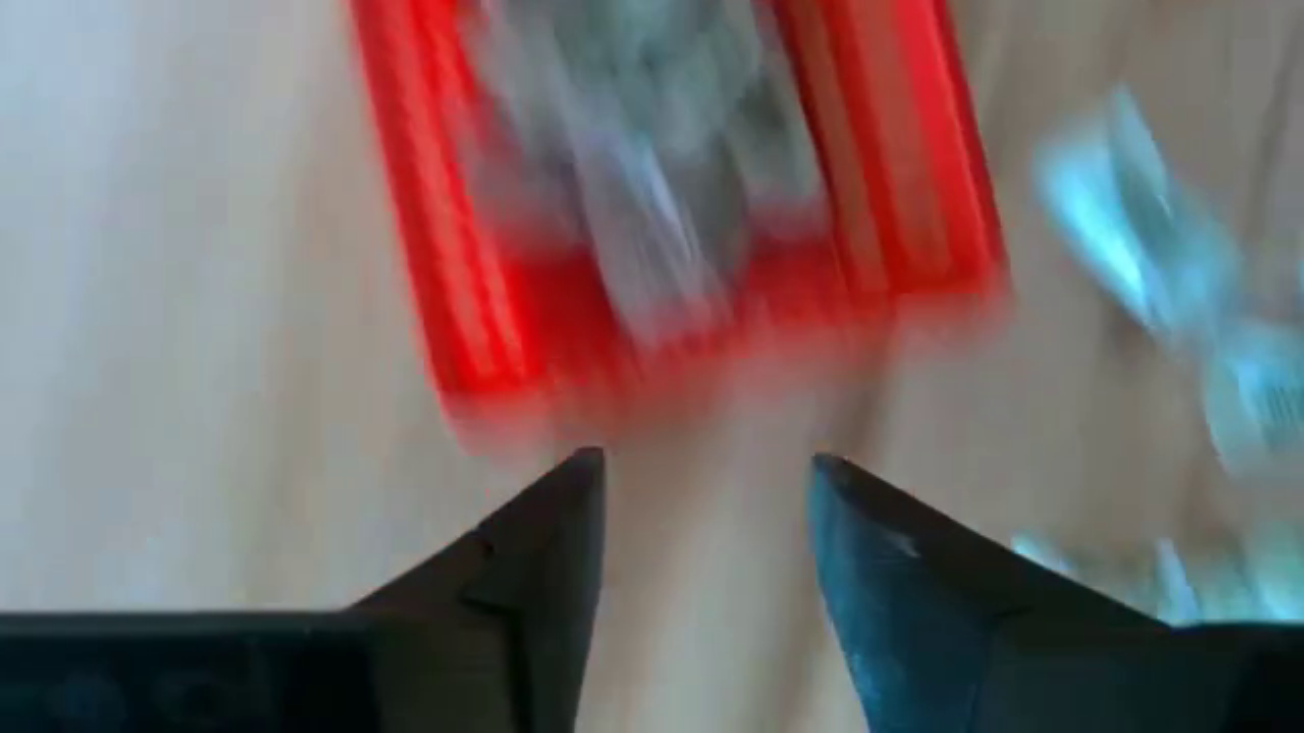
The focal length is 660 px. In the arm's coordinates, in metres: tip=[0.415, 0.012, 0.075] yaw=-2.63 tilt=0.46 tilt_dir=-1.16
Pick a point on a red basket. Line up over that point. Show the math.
Red basket: at (899, 255)
Spot straight below the gripper: (683, 472)
Gap right in the image ~ 0.046 m
Gap up in the image ~ 0.049 m
Image right, in the arm's axes = (cos(yaw), sin(yaw)) = (cos(-2.63), sin(-2.63)) = (-0.872, -0.490)
Image up, in the arm's axes = (-sin(yaw), cos(yaw)) = (0.490, -0.872)
Move = gap right * image right + gap up * image up = 0.046 * (-0.872, -0.490) + 0.049 * (0.490, -0.872) = (-0.016, -0.065) m
Goal = tip + move = (0.415, 0.012) + (-0.016, -0.065) = (0.399, -0.053) m
Length of the move = sqrt((-0.016)**2 + (-0.065)**2) = 0.067 m
Lined up already (within 0.02 m)? 0.067 >= 0.02, so no
